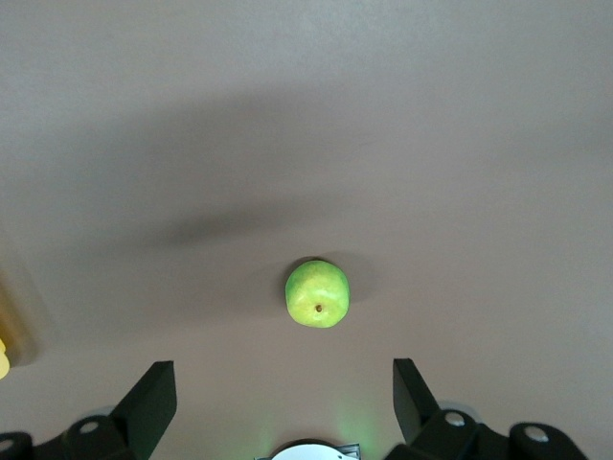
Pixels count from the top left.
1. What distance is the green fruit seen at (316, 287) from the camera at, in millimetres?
Depth: 437 mm.
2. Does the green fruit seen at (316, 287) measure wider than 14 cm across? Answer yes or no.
No.
